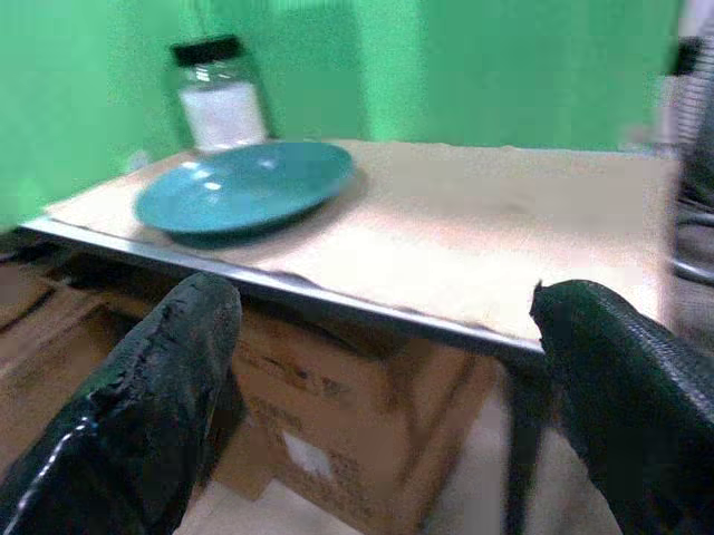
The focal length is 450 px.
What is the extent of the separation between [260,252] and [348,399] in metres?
0.293

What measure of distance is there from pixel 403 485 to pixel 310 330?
0.300 meters

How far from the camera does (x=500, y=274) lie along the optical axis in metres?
0.311

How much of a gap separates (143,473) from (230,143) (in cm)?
63.4

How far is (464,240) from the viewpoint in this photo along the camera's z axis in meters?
0.357

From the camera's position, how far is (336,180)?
0.447m

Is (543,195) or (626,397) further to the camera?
(543,195)

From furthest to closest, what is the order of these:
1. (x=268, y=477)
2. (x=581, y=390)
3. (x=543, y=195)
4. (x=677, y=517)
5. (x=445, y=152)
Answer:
(x=268, y=477)
(x=445, y=152)
(x=543, y=195)
(x=581, y=390)
(x=677, y=517)

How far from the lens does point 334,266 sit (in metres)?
0.351

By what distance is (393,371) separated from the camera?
0.549 m

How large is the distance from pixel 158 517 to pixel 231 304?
0.136 ft

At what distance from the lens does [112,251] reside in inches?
17.81

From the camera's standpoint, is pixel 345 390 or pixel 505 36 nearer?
pixel 505 36

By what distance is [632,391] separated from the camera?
0.068 metres

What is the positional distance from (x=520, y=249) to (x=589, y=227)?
0.062 meters

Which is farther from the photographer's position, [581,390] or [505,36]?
[505,36]

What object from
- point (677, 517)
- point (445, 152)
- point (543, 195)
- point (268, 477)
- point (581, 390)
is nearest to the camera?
point (677, 517)

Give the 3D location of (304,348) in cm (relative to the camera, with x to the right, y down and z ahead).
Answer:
(-6.8, 11.4, 60.0)

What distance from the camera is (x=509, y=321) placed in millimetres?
270

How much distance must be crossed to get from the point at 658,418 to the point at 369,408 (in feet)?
1.773

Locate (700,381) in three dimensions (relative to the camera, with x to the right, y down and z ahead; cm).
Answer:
(4.7, 1.6, 6.1)

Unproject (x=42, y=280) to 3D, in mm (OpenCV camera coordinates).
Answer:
(-562, 32, 811)

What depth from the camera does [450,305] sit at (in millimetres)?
291
